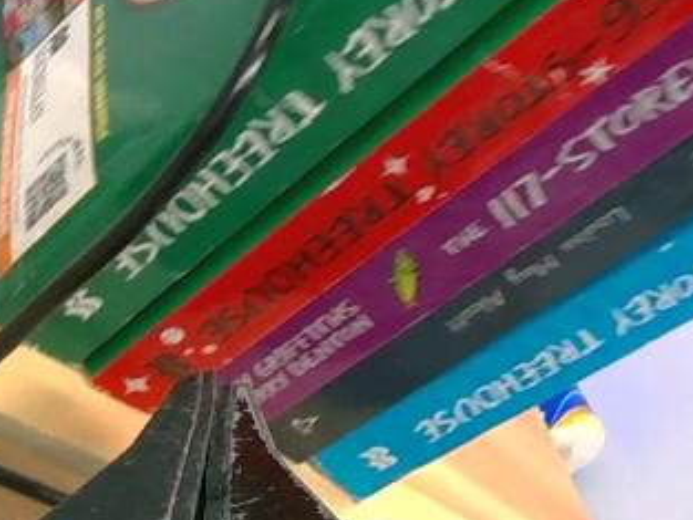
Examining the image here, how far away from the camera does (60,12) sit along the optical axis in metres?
0.201

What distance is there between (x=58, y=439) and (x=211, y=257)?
43 millimetres

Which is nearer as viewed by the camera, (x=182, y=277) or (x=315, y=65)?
(x=315, y=65)

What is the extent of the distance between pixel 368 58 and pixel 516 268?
2.43 inches

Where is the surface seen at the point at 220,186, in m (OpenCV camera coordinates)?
(-0.021, -0.012, 0.142)

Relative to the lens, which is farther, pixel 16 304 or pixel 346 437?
pixel 346 437

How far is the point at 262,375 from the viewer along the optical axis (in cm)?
17.4

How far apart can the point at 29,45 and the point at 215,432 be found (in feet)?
0.428

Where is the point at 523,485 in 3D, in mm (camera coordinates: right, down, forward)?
(61, 79, 309)

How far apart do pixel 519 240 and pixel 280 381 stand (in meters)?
0.055

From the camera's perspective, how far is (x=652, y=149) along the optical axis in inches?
6.14

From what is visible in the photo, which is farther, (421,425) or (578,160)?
(421,425)

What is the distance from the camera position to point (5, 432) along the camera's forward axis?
146mm

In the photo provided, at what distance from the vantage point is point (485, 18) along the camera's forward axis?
131 millimetres

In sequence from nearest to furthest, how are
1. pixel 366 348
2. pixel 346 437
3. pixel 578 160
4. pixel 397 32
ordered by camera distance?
1. pixel 397 32
2. pixel 578 160
3. pixel 366 348
4. pixel 346 437

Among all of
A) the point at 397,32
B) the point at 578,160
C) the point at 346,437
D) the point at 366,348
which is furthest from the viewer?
the point at 346,437

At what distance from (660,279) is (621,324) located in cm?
1.3

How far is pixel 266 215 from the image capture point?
0.485 feet

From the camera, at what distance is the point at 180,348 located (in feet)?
0.536

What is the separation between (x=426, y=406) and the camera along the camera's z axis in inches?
7.85

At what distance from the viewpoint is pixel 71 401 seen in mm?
161

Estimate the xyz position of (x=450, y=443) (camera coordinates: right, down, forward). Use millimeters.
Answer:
(24, 44, 208)
